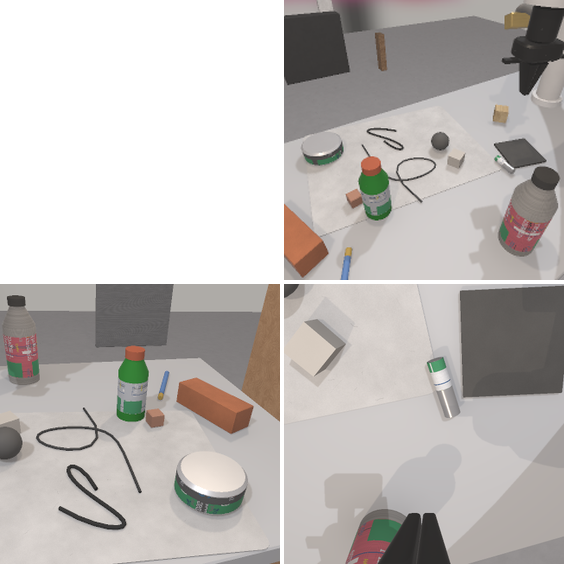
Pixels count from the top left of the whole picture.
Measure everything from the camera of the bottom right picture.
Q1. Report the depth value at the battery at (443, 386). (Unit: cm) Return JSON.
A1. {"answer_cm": 25.8}

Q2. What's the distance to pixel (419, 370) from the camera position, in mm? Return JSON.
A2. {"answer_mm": 269}

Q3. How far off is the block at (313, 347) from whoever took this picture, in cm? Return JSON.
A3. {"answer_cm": 24.1}

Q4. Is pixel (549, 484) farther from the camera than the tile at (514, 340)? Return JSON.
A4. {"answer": true}

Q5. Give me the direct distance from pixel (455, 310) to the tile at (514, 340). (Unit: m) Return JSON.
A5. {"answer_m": 0.053}

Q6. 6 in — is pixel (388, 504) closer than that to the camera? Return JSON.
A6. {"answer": false}

